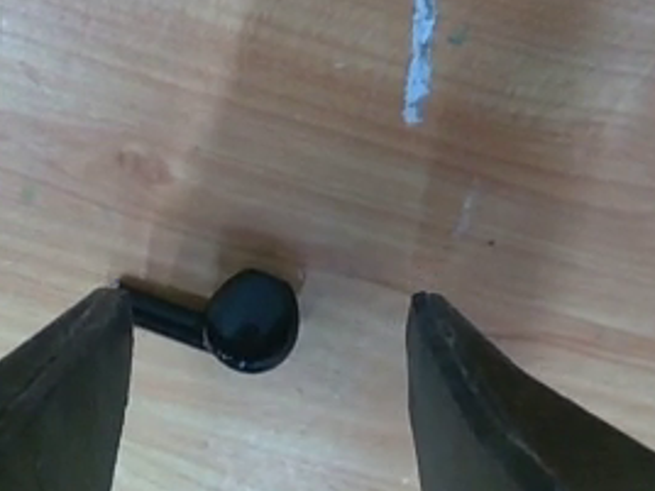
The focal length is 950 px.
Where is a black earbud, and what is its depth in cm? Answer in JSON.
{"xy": [248, 323], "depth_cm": 15.8}
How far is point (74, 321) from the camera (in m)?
0.13
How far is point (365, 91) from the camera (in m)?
0.14
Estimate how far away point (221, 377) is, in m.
0.17
